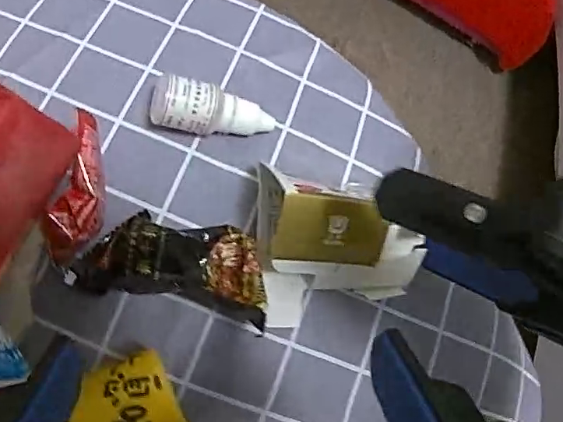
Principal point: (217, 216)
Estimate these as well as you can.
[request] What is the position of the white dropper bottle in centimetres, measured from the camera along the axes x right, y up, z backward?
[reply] (-0.9, 5.1, -21.1)
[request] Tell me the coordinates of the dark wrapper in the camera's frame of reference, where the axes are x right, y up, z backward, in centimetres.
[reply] (-2.0, -1.8, -19.2)
